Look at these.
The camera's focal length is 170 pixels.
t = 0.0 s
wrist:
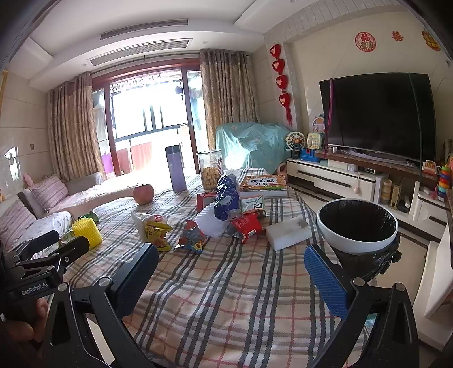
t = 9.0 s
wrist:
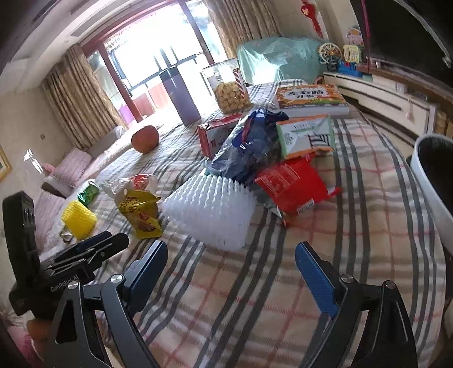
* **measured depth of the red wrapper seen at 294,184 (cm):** 13.0
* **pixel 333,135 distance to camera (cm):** 12.1
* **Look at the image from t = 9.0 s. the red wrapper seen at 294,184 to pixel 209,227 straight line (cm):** 7.5
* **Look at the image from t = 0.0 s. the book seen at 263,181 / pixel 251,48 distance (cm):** 299.3
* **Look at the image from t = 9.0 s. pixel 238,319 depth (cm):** 11.0
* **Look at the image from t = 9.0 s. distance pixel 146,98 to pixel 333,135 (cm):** 395.9
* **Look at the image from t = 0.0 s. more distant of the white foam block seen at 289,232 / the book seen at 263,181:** book
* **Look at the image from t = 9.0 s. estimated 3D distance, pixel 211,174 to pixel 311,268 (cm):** 13.0
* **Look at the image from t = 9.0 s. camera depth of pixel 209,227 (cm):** 13.5
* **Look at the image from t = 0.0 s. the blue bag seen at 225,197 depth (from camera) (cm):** 33.3
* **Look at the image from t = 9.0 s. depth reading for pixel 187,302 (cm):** 13.4
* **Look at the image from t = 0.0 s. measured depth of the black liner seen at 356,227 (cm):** 36.8
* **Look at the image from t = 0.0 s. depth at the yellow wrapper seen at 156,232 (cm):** 33.9
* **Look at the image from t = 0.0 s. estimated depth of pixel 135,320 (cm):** 17.5
